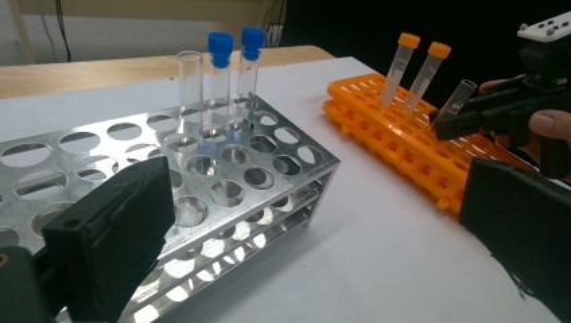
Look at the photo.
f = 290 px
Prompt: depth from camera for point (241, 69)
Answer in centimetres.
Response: about 21.7 cm

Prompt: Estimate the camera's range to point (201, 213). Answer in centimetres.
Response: about 14.6 cm

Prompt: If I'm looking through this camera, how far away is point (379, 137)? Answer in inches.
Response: about 14.0 in

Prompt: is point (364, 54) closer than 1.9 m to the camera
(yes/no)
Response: yes

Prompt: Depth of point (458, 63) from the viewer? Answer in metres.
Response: about 1.007 m

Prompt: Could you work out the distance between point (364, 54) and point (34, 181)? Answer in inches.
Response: about 52.8 in

